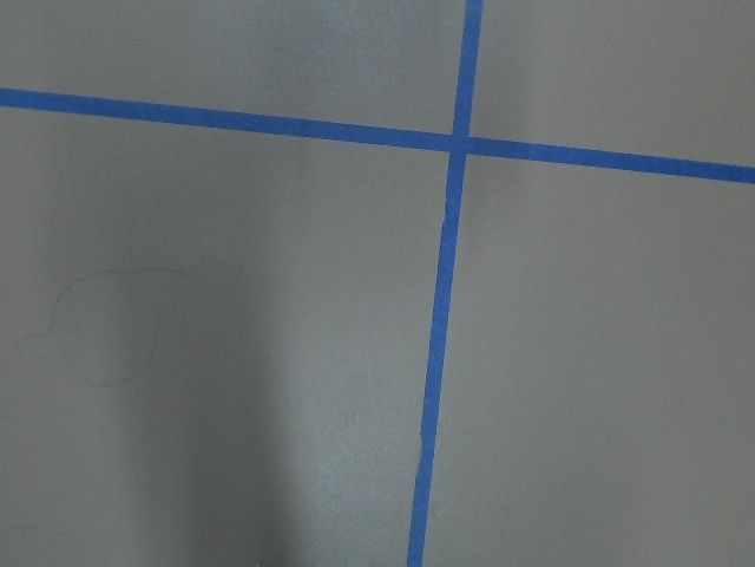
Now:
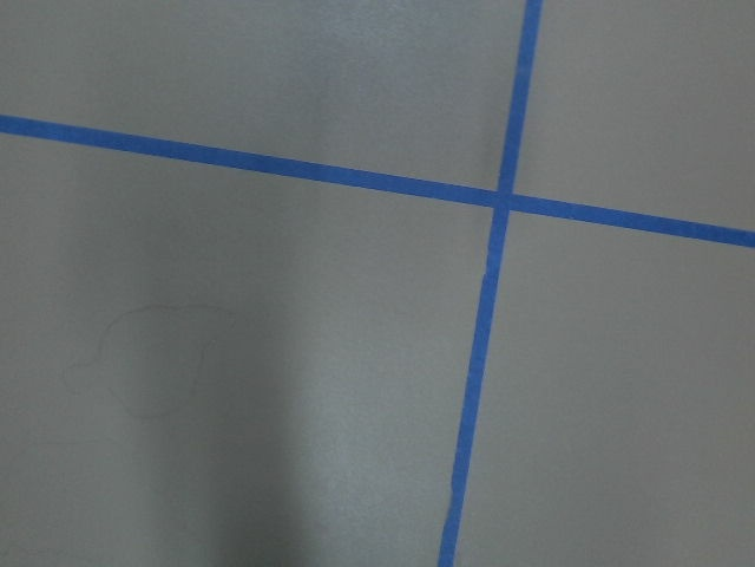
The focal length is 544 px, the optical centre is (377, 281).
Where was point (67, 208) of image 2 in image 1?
[9, 174]
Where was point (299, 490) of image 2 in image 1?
[268, 450]
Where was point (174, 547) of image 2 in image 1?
[145, 514]
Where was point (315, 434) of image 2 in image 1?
[281, 393]
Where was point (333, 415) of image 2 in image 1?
[297, 372]
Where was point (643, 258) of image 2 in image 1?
[605, 196]
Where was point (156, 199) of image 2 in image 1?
[100, 160]
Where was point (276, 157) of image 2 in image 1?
[222, 110]
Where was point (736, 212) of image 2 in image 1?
[698, 144]
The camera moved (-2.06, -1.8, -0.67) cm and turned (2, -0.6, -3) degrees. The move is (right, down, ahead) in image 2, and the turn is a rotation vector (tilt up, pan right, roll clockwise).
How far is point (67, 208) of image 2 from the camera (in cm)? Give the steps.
In image 1: (9, 174)
Lens distortion: small
Without the rotation = (9, 174) rotated by (-2, 0.6, 3) degrees = (25, 176)
Shift in x = 25 - 67 = -42 px
Pixels from centre = 25 - 377 = -352 px
Depth = (focal length * move right - pixels from centre * move ahead) / shift = (544 * (-2.06) - (-352) * (-0.67)) / (-42) = (-1120.64 - 235.84) / (-42) = -1356.48 / (-42) = 32.3 cm
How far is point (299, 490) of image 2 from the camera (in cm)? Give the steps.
In image 1: (268, 450)
Lens distortion: small
Without the rotation = (268, 450) rotated by (-2, 0.6, 3) degrees = (263, 465)
Shift in x = 263 - 299 = -36 px
Pixels from centre = 263 - 377 = -114 px
Depth = (focal length * move right - pixels from centre * move ahead) / shift = (544 * (-2.06) - (-114) * (-0.67)) / (-36) = (-1120.64 - 76.38) / (-36) = -1197.02 / (-36) = 33.3 cm
